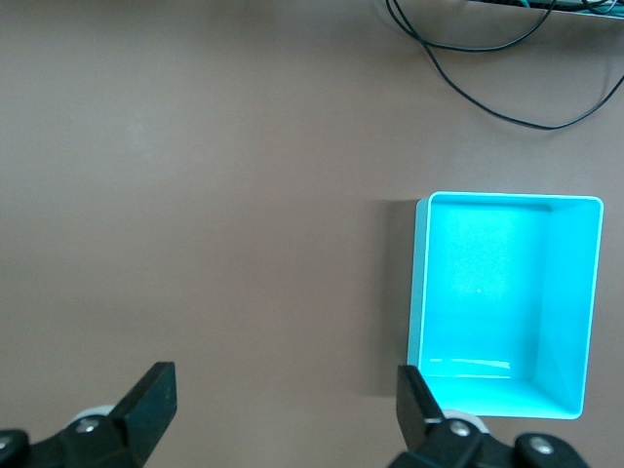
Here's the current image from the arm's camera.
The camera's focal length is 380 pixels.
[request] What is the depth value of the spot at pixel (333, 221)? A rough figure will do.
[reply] 0.61 m.
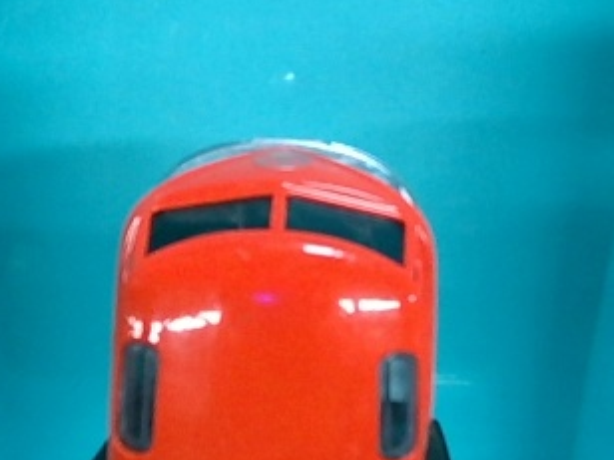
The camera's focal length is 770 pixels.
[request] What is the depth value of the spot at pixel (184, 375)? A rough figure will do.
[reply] 0.10 m.
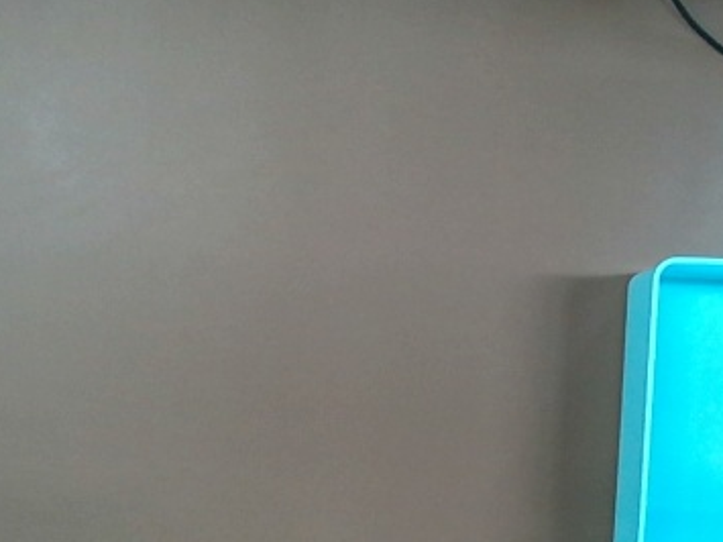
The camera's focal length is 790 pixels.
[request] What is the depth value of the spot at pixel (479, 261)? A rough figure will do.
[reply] 0.61 m.
